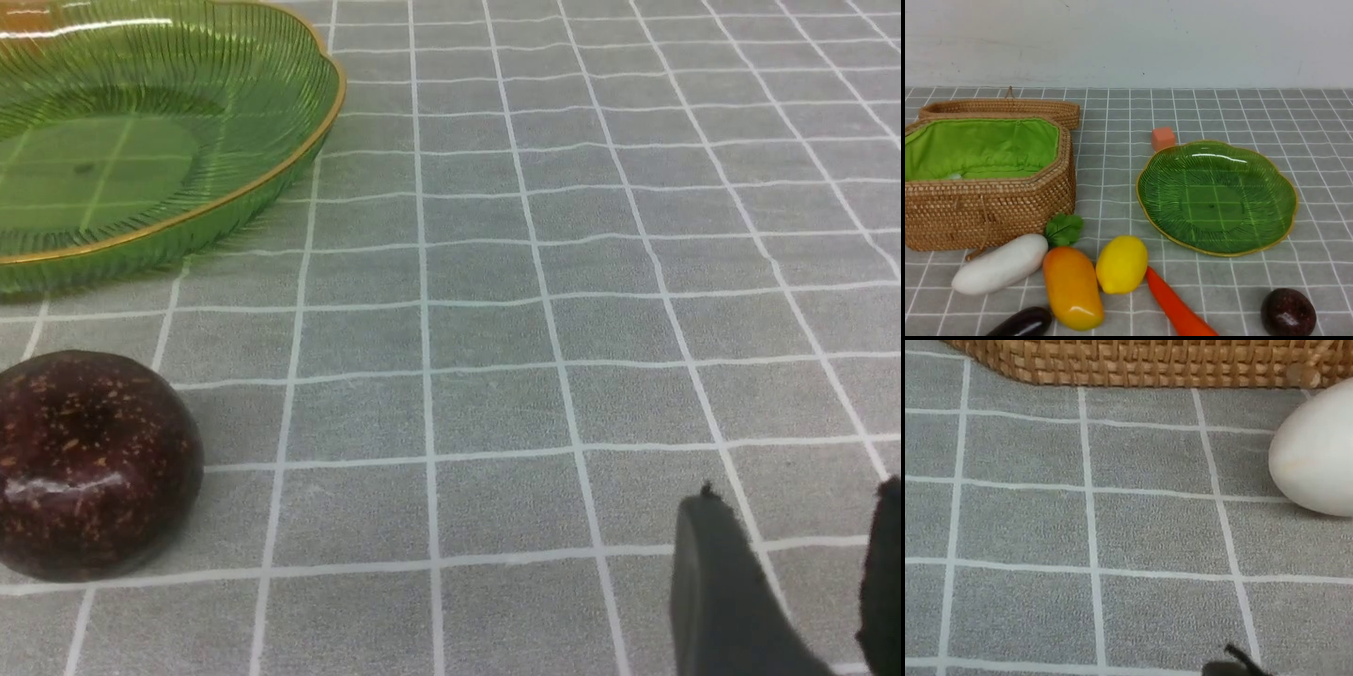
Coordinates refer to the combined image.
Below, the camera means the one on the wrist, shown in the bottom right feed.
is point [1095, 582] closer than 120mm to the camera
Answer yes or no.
No
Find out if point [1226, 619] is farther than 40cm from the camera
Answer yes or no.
No
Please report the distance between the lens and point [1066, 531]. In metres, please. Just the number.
0.281
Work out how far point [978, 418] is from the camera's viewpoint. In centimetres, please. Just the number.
31.4
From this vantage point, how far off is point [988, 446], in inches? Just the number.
12.0
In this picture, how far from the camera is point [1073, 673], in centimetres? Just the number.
24.2
